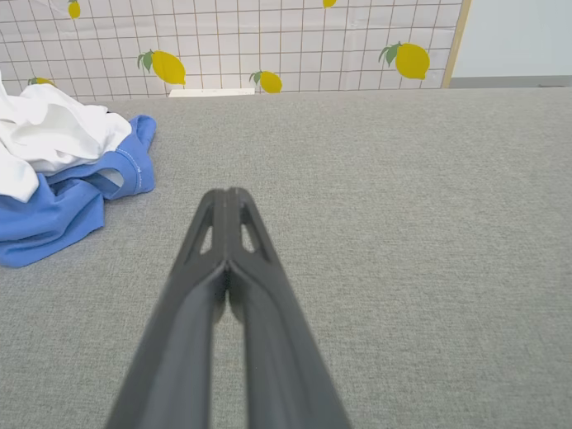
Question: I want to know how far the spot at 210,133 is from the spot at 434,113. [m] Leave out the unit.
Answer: 0.239

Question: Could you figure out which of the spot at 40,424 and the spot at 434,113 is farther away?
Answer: spot at 434,113

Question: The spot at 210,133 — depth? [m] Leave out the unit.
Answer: 0.408

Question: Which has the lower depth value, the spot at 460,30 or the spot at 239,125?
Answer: spot at 239,125

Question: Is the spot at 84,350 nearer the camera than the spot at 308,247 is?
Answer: Yep.

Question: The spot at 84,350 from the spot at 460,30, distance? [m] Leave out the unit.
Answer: 0.999

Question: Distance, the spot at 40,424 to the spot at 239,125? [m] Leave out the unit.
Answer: 0.314

